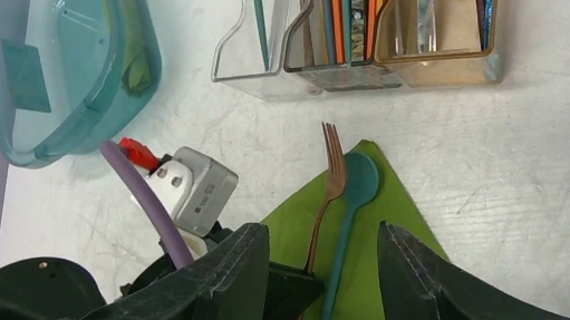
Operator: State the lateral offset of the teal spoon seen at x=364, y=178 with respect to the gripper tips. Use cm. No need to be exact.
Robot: Right 4 centimetres.
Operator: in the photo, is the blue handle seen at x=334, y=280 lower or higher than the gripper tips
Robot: Lower.
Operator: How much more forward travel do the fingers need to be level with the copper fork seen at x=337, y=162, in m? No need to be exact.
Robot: About 0.17 metres.
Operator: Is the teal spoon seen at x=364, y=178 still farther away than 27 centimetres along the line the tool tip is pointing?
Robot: No.
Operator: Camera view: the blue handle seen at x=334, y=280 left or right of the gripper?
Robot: Right.
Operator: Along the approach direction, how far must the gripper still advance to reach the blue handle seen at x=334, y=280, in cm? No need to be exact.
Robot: About 9 centimetres.
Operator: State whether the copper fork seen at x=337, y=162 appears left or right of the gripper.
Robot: Right.
